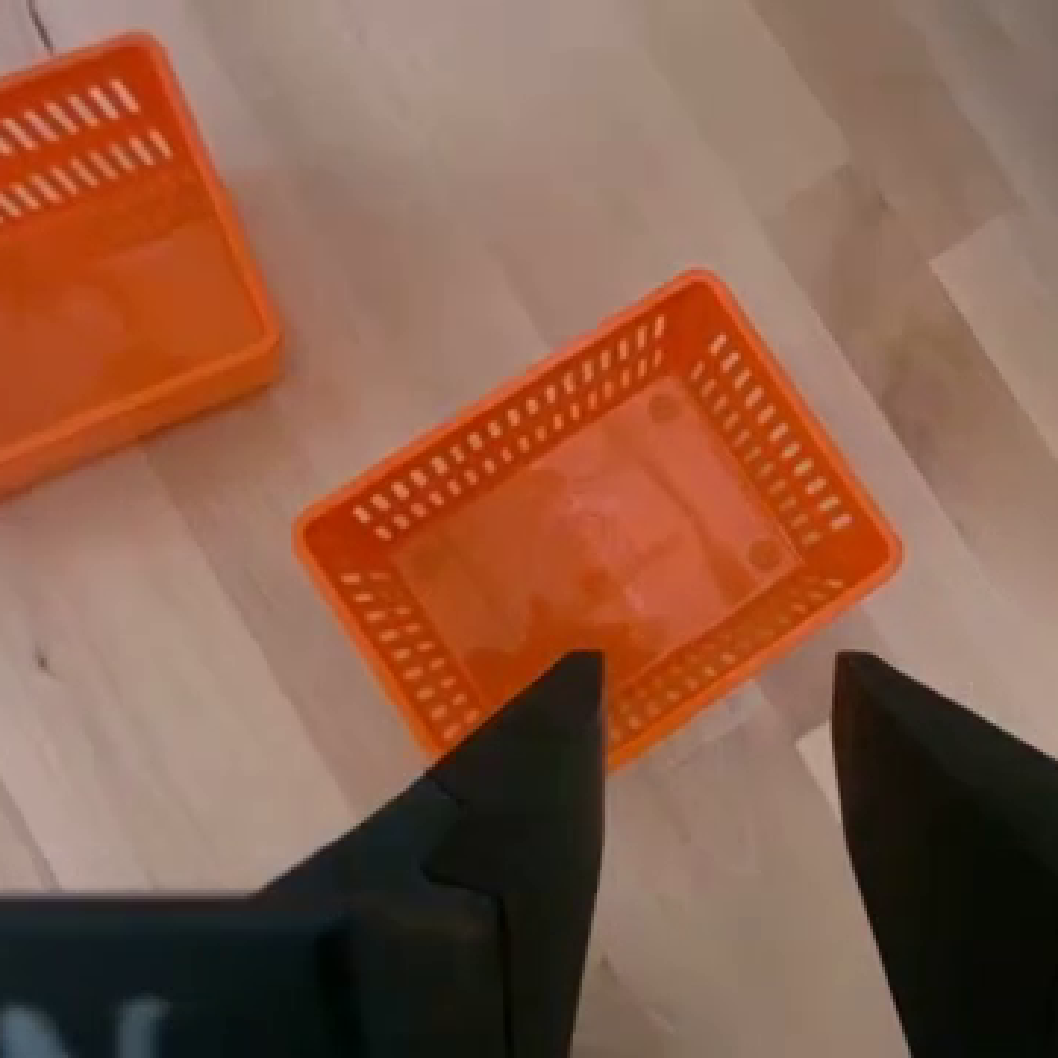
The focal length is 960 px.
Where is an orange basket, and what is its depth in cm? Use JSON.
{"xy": [627, 515], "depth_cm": 34.5}
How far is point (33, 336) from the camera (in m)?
0.327
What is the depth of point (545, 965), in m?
0.066
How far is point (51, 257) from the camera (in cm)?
33.2
